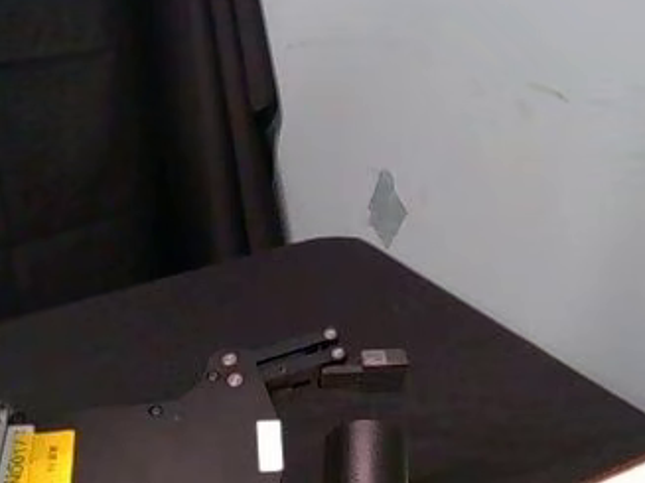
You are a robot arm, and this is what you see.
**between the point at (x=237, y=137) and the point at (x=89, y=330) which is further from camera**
point at (x=237, y=137)

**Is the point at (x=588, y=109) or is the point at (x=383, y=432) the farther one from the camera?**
point at (x=588, y=109)

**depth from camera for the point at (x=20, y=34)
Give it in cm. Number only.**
79.8

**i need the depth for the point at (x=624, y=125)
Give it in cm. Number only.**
42.9

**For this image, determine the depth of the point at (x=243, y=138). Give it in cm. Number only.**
89.9

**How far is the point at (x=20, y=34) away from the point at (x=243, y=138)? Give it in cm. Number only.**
25.4

